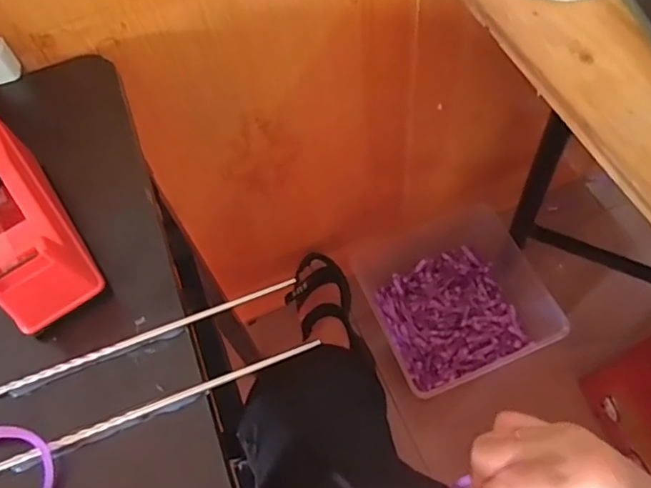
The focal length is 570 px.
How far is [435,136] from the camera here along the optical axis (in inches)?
36.11

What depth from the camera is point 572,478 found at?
25.9cm

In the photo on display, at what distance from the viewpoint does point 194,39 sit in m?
0.596

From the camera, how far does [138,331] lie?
0.384 m

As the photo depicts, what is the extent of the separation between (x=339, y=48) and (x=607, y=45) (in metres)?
0.303

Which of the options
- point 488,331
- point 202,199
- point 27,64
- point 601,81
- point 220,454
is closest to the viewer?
point 220,454

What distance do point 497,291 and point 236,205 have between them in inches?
24.00

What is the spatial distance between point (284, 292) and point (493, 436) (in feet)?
2.349

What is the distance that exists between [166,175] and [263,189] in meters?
0.154

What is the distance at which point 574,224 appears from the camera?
124.8 cm

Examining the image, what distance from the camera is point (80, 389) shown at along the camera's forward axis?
0.371m

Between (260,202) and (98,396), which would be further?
(260,202)

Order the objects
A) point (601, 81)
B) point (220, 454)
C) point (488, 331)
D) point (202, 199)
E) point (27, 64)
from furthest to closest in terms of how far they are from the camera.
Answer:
point (488, 331) > point (202, 199) > point (27, 64) > point (601, 81) > point (220, 454)

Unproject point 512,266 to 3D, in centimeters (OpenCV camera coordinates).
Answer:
(36.6, 4.4, 110.2)

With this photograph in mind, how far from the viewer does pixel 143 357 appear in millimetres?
376

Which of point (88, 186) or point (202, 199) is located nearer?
point (88, 186)

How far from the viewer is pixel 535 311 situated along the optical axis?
106.1 cm

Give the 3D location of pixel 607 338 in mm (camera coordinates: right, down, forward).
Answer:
(600, 201, 1200)

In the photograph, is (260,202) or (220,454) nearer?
(220,454)

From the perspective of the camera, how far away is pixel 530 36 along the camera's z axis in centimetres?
50.6

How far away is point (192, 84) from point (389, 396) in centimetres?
71.3

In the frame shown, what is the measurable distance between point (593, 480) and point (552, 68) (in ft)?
1.165

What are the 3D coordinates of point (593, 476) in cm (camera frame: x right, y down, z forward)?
(12.3, 10.7, 25.7)
